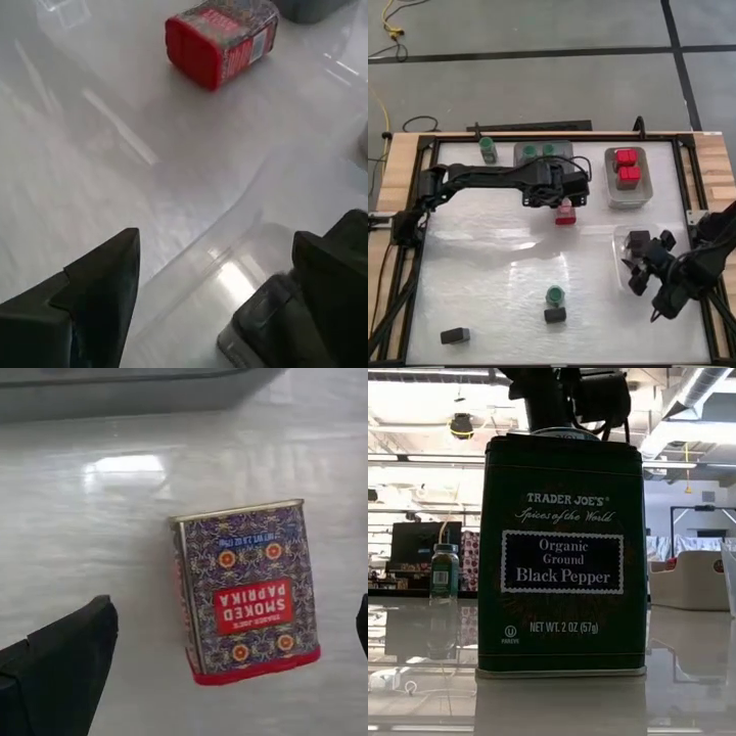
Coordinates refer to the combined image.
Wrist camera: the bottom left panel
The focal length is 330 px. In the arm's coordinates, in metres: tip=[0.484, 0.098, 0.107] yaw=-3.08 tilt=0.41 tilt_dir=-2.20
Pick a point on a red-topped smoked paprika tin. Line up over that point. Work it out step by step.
Red-topped smoked paprika tin: pixel (249, 591)
Going straight down, the gripper lands at: (202, 593)
Gap right in the image ~ 0.022 m
Gap up in the image ~ 0.000 m
Image right, in the arm's axes = (cos(yaw), sin(yaw)) = (cos(-3.08), sin(-3.08)) = (-0.998, -0.062)
Image up, in the arm's axes = (-sin(yaw), cos(yaw)) = (0.062, -0.998)
Move = gap right * image right + gap up * image up = 0.022 * (-0.998, -0.062) + 0.000 * (0.062, -0.998) = (-0.022, -0.001) m
Target = tip + move = (0.484, 0.098) + (-0.022, -0.001) = (0.462, 0.097) m
Distance to move = sqrt((-0.022)**2 + (-0.001)**2) = 0.022 m
Lined up before moving (within 0.02 m)? 0.022 >= 0.02, so no
